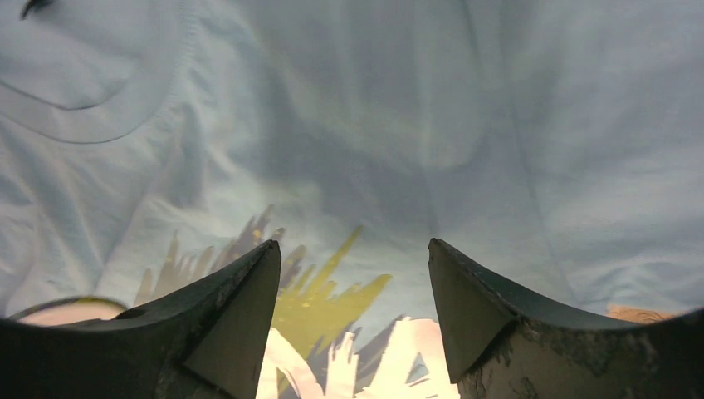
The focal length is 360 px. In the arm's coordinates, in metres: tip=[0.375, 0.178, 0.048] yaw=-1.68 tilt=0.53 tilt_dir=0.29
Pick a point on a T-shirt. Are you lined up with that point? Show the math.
T-shirt: at (348, 128)
Going straight down, the gripper lands at: (366, 220)
Offset right in the image ≈ -0.009 m
Offset up in the image ≈ 0.043 m
Image right, in the arm's axes = (cos(yaw), sin(yaw)) = (cos(-1.68), sin(-1.68)) = (-0.109, -0.994)
Image up, in the arm's axes = (-sin(yaw), cos(yaw)) = (0.994, -0.109)
Move = offset right · image right + offset up · image up = -0.009 · (-0.109, -0.994) + 0.043 · (0.994, -0.109) = (0.044, 0.004) m
Goal = tip + move = (0.375, 0.178) + (0.044, 0.004) = (0.419, 0.182) m
Distance to move = √(0.044² + 0.004²) = 0.044 m
Lined up (within 0.02 m)? 0.044 ≥ 0.02, so no
